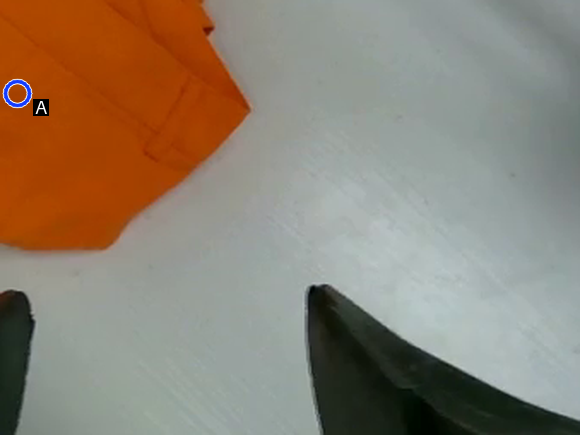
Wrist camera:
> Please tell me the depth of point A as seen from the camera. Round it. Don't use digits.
thirty-nine centimetres
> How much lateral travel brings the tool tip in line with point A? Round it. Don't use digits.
nine centimetres left
